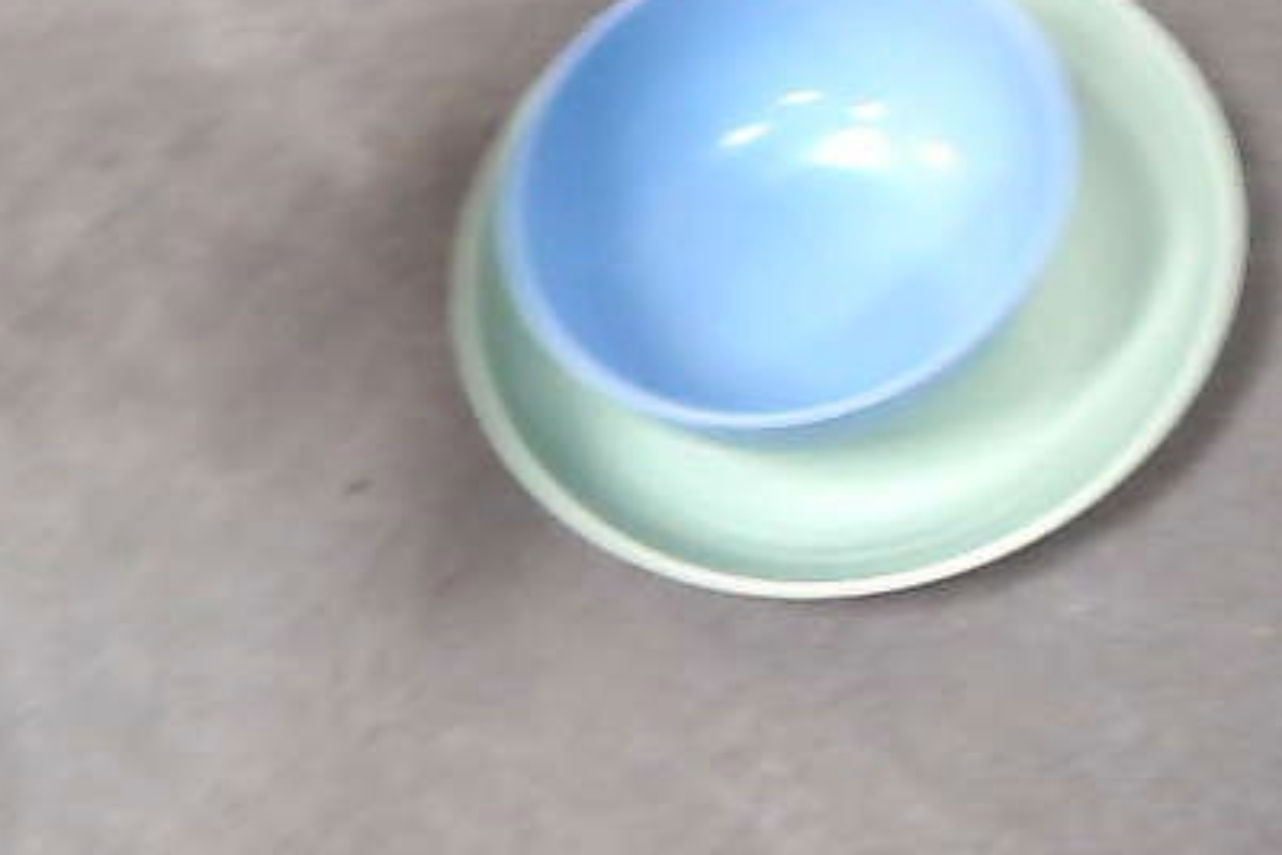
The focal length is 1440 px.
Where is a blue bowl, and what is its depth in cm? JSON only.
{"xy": [785, 188], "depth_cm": 40.5}
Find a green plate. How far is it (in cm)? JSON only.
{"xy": [907, 496], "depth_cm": 36.6}
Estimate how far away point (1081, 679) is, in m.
0.345
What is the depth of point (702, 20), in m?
0.385
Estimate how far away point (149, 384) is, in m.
0.447
